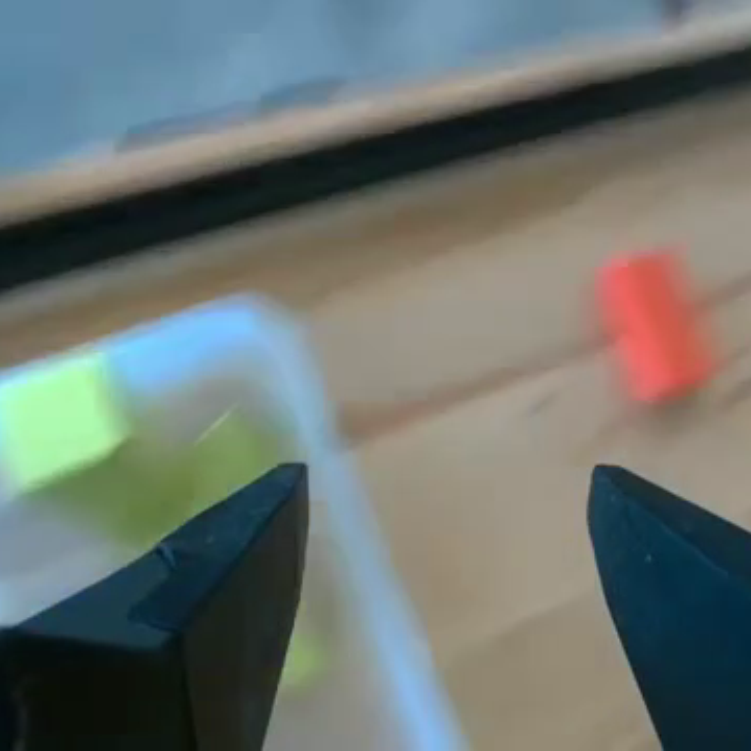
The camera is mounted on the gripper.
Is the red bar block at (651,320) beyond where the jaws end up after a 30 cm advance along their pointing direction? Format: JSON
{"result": false}
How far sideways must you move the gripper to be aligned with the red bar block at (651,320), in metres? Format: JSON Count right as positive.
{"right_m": 0.097}
